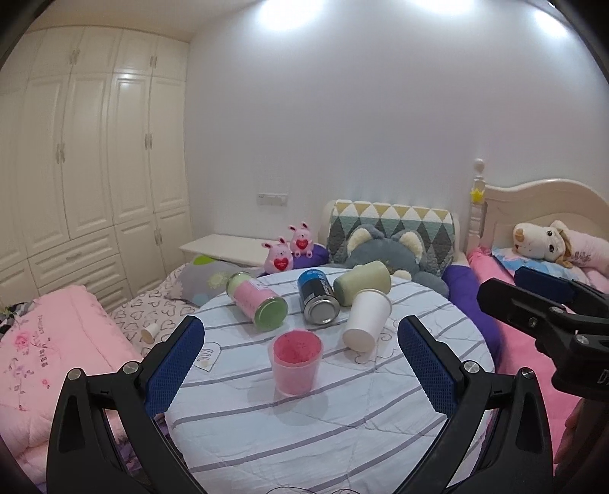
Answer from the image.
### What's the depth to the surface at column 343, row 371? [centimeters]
30.3 cm

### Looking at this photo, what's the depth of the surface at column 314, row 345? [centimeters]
28.8 cm

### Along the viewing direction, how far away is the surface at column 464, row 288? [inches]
29.1 in

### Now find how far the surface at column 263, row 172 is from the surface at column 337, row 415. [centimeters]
158.3 cm

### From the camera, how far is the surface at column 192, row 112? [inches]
67.7 in

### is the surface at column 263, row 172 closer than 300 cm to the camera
Yes

